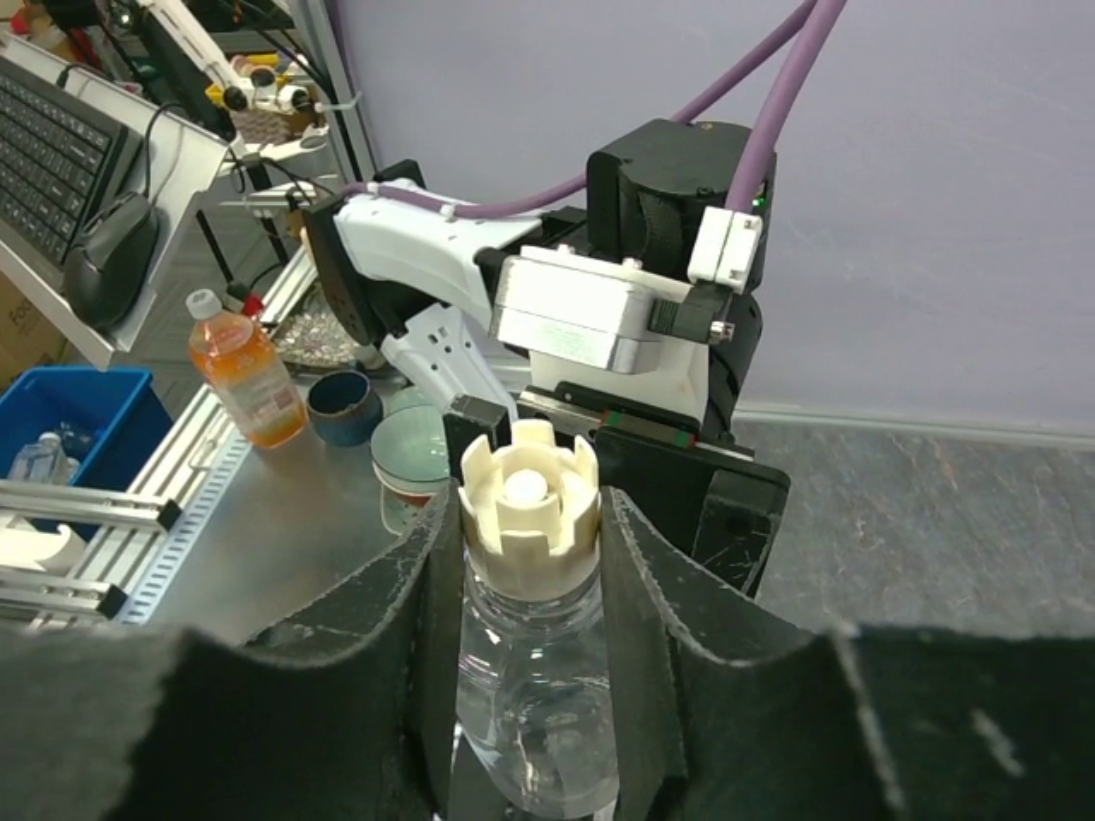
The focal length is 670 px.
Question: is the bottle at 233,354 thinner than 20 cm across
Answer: yes

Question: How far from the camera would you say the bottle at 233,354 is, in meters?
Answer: About 0.718 m.

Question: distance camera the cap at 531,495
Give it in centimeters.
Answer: The depth is 13.8 cm.

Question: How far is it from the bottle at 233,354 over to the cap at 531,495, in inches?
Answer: It's about 26.5 in.

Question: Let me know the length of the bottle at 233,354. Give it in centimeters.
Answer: It's 20.0 cm long.

